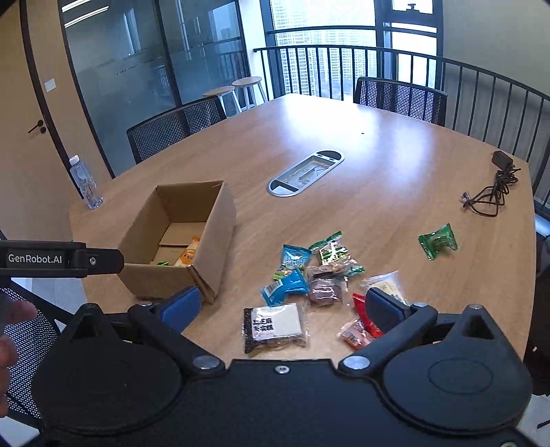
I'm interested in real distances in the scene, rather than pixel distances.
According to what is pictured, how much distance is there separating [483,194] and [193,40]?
7.933 feet

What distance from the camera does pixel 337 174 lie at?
599 mm

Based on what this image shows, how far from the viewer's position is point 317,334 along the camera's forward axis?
0.323 metres

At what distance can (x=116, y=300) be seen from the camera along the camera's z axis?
38.9 cm

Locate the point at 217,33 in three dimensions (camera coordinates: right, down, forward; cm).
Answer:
(-61.1, -185.4, 187.8)

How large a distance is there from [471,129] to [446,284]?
1.500 meters

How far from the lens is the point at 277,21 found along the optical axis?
1.993 metres

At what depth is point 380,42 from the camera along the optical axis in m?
1.445

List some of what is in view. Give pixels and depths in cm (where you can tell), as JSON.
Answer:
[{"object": "green-and-white packet", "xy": [331, 250], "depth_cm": 40.0}, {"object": "black-and-white packet", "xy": [275, 326], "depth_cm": 31.6}, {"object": "red packet", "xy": [364, 315]}]

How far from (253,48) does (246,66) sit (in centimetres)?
21.0

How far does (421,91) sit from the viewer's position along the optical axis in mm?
877

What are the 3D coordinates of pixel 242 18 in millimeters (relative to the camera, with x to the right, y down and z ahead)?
(-383, -2039, 1867)

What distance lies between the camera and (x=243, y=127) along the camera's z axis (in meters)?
0.906

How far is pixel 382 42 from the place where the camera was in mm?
1432

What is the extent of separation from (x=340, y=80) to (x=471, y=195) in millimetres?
1682

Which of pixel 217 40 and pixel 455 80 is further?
pixel 217 40

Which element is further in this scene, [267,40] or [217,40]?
[267,40]

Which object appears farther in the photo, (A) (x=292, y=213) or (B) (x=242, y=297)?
(A) (x=292, y=213)
